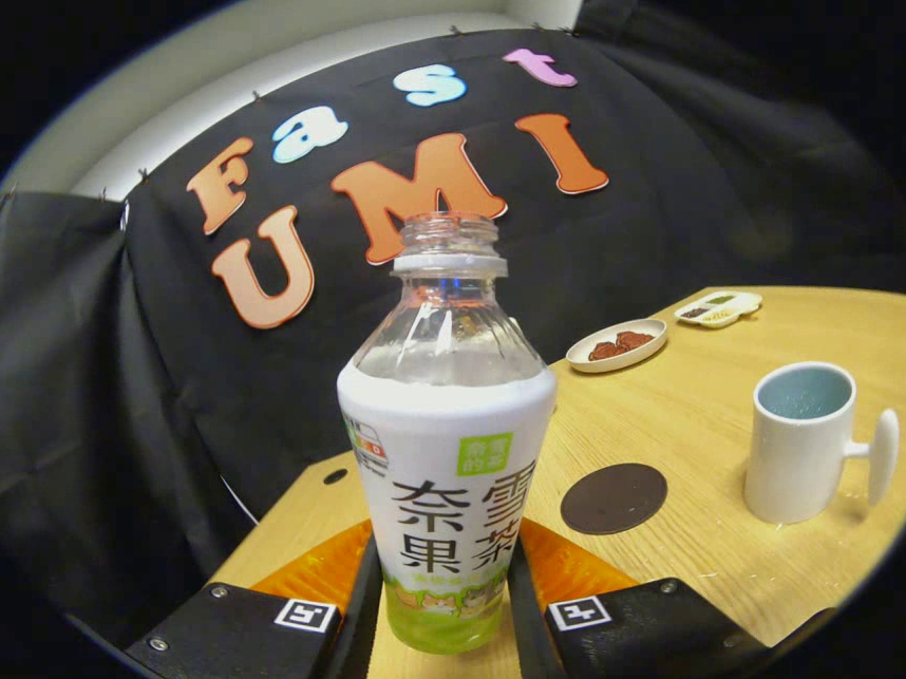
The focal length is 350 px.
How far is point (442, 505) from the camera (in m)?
0.080
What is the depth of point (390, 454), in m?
0.077
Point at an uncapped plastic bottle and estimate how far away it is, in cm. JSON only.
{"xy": [446, 457], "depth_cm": 7.4}
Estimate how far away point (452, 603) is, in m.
0.097
